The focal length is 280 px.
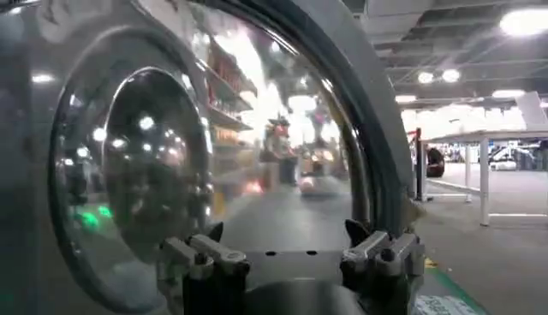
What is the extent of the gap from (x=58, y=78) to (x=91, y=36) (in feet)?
0.289

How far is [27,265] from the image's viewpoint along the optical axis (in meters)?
0.311

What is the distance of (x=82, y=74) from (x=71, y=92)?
3.5cm

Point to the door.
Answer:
(171, 154)

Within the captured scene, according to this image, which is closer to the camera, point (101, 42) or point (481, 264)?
point (101, 42)

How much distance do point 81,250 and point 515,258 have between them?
2004 millimetres

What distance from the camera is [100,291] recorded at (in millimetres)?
387

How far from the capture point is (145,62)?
52.1 cm

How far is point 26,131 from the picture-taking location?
0.320 meters

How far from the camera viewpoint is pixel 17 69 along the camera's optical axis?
1.057ft

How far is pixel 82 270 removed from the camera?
365 millimetres

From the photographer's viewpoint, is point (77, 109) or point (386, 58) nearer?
point (77, 109)

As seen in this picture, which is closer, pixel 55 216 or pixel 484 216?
pixel 55 216

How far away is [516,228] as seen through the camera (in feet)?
7.134

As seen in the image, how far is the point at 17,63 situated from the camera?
32.3 centimetres

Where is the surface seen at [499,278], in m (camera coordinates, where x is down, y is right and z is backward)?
(0.541, 1.036, -1.293)

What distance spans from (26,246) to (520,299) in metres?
1.537

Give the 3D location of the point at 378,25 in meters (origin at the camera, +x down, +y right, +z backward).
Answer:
(-3.561, 2.727, -7.360)
